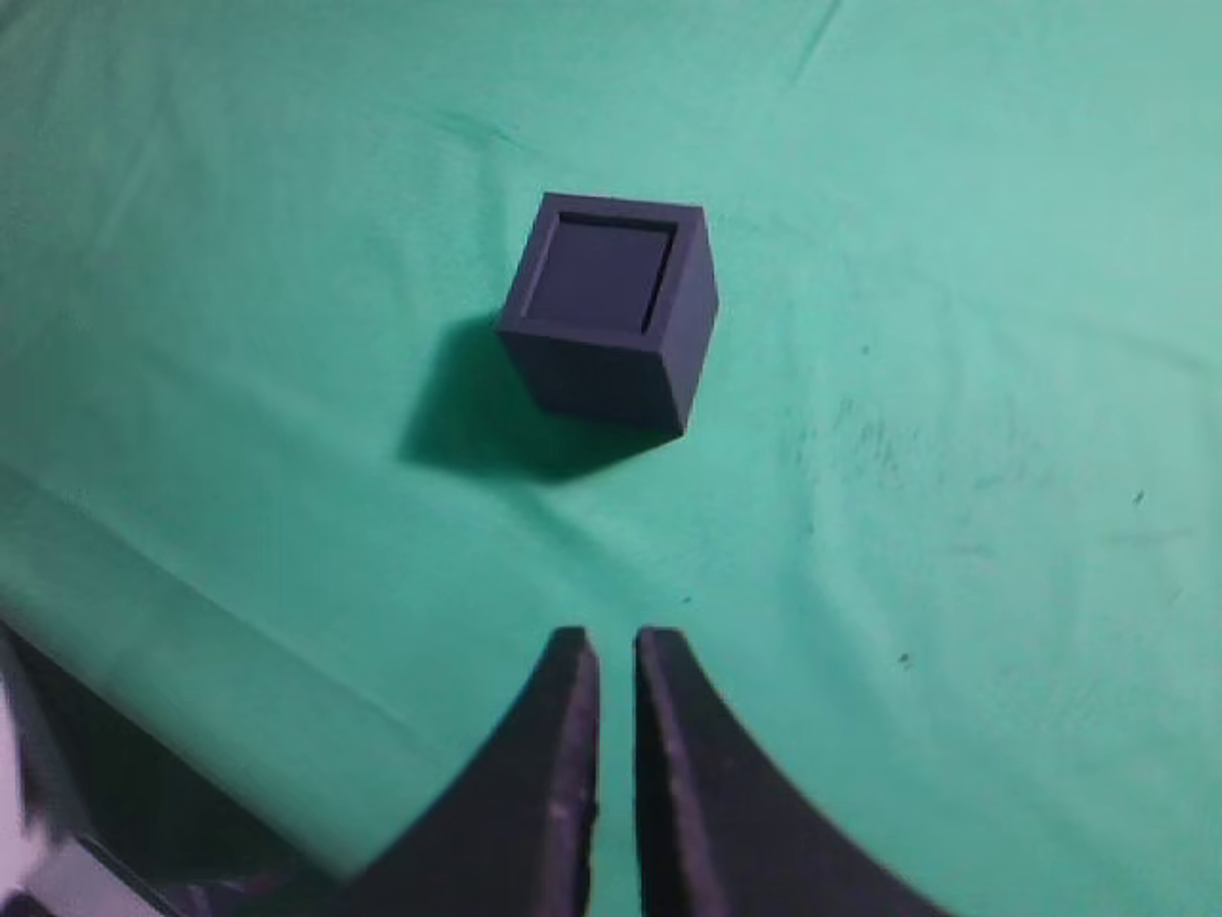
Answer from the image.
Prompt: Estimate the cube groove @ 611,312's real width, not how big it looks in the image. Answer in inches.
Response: 2 inches.

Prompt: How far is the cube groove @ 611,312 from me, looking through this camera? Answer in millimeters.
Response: 425 millimeters.

